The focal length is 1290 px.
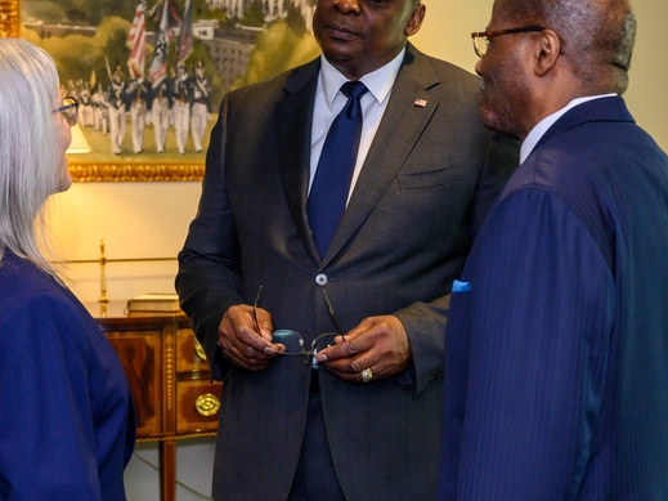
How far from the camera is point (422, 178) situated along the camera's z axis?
2585mm

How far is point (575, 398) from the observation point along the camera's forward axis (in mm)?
1625

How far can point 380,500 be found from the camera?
2.45m

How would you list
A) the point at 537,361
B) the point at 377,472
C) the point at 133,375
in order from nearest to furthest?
the point at 537,361 < the point at 377,472 < the point at 133,375

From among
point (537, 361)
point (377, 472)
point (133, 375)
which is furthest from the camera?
point (133, 375)

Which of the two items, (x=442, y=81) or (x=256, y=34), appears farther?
(x=256, y=34)

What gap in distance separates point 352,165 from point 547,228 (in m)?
1.03

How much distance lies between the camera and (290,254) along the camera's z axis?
102 inches

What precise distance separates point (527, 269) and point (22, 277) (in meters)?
0.69

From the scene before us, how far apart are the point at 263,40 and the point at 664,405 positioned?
398 centimetres

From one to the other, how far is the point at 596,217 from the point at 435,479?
100 cm

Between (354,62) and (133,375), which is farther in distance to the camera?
(133,375)

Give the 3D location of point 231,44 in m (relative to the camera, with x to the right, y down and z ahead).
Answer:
(-0.43, -0.86, 5.45)

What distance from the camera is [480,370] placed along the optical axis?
5.50ft

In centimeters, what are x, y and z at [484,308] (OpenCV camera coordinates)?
(20, 8, 168)

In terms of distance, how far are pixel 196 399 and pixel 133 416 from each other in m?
3.04

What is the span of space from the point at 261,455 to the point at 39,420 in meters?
0.85

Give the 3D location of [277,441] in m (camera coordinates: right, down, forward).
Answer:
(-0.11, 0.37, 2.52)

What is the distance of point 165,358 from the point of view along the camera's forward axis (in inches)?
193

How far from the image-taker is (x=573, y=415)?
163 cm

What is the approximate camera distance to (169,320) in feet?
15.9

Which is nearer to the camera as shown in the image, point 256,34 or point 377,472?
point 377,472

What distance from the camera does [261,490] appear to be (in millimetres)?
2510
